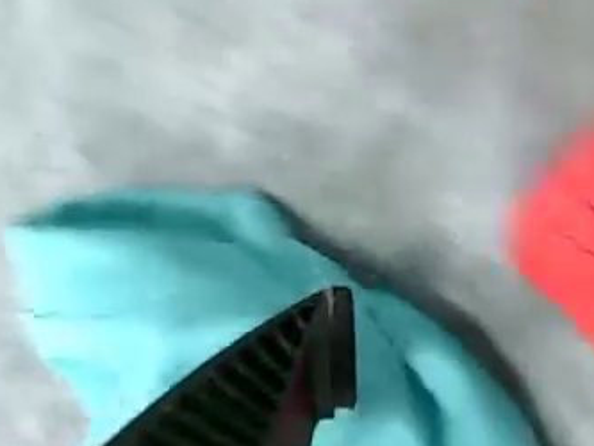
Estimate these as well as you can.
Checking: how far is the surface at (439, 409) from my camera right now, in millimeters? Roughly 149 millimeters from the viewpoint.
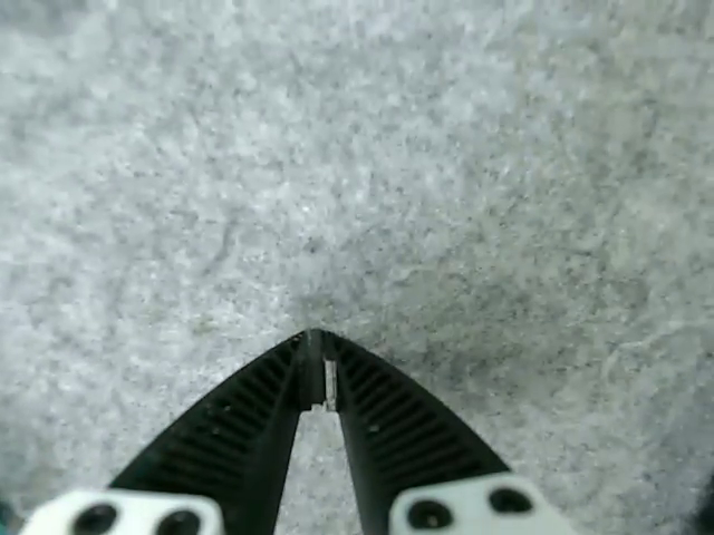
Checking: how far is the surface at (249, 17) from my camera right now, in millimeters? Roughly 99 millimeters from the viewpoint.
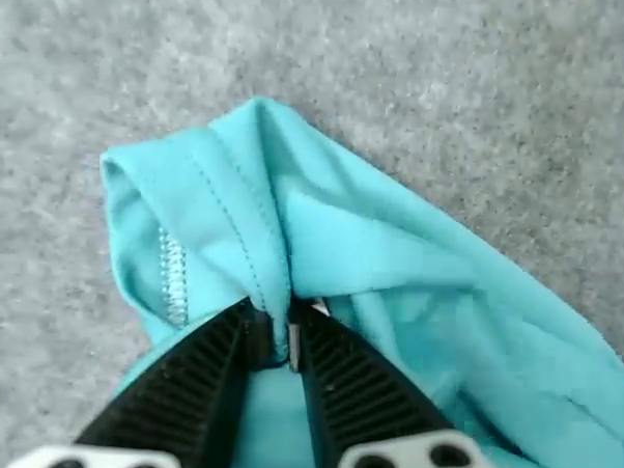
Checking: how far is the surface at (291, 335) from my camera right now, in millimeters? Roughly 119 millimeters from the viewpoint.
